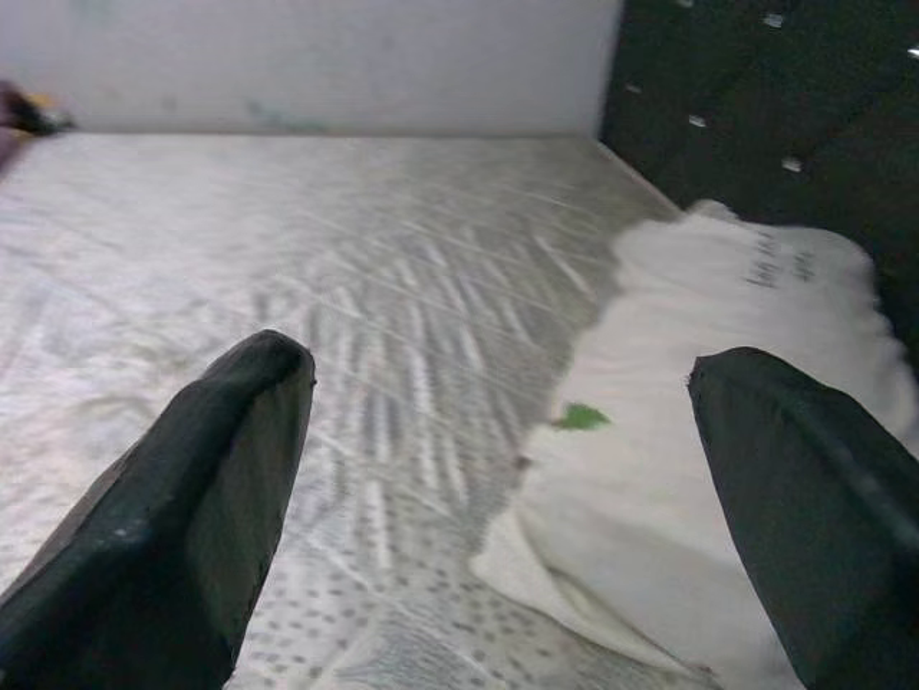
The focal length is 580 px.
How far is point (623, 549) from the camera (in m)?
0.43
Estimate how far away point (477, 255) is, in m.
0.94
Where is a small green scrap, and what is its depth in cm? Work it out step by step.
Location: (580, 417)
Endpoints: (559, 416), (606, 416)
Apparent size = 606 - 559 = 47 px
Real size ~ 4.1 cm
Depth = focal length * real size / apparent size = 580 * 4.1 / 47 = 50.6 cm
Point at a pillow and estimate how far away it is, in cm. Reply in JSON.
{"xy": [718, 433], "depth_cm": 9.7}
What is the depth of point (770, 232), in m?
0.70
